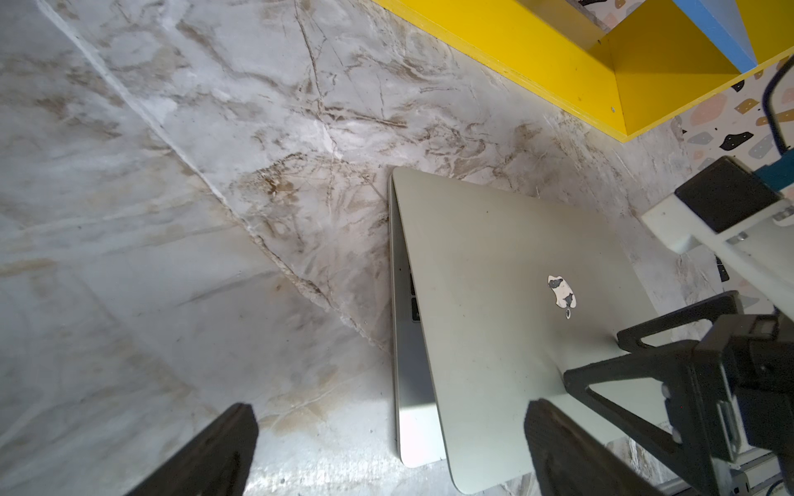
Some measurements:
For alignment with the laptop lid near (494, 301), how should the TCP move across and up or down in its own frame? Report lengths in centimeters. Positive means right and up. [7.6, -3.2]
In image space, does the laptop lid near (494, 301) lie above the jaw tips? yes
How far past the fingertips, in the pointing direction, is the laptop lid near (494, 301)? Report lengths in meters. 0.108
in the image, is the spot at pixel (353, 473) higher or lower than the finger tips lower
